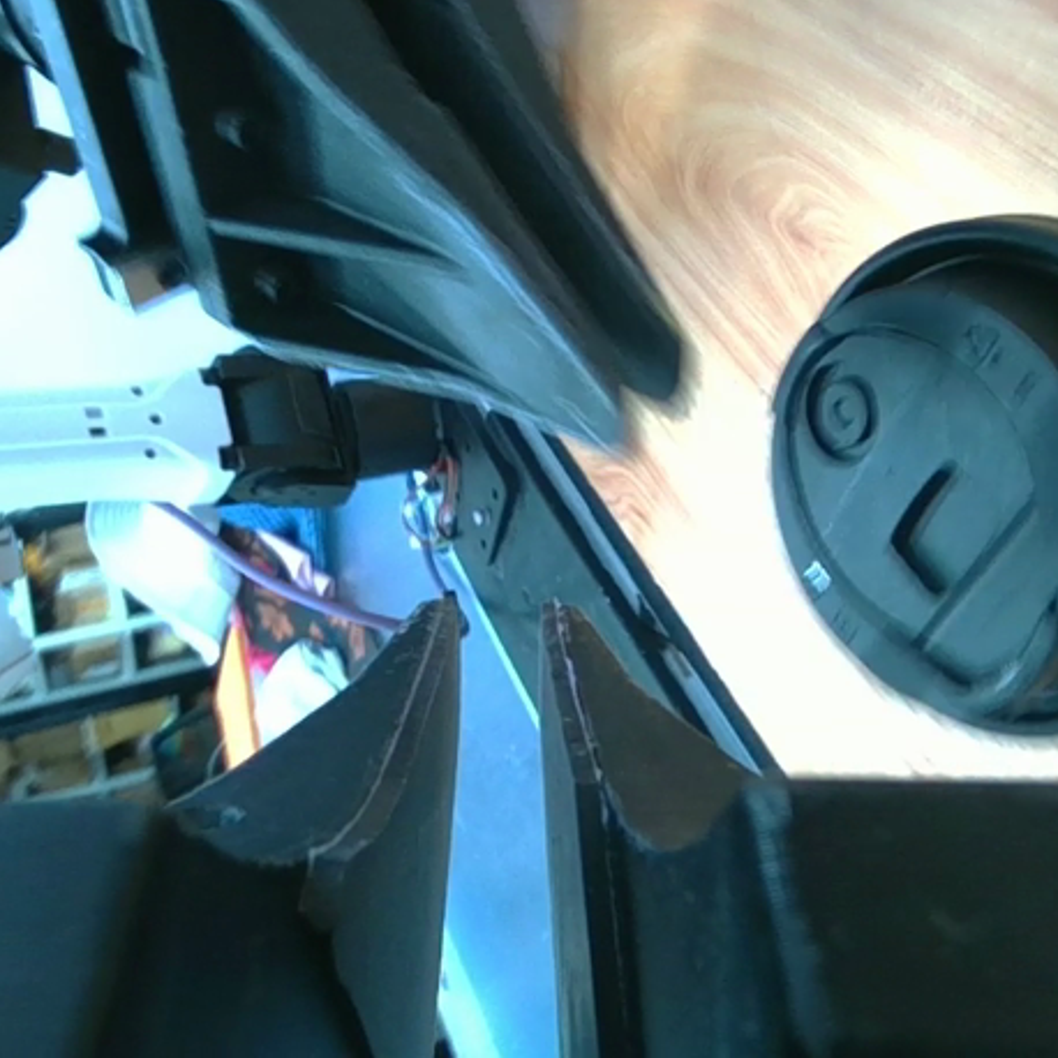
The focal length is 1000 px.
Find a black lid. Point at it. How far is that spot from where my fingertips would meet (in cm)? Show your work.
Where the fingertips would meet: pixel (496, 614), depth ≈ 14.9 cm
Black lid: pixel (1029, 470), depth ≈ 14.3 cm
Forward = object depth - fingertip depth = 14.3 - 14.9 = -0.6 cm
Right of the fingertips ≈ 7.7 cm
Down from the fingertips ≈ -2.1 cm
Straight-line distance = √(forward² + right² + down²) = √((-0.6)² + 7.7² + (-2.1)²) = 8.0 cm
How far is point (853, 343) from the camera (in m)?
0.173
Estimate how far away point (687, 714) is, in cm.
43.8
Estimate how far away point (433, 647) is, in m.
0.118
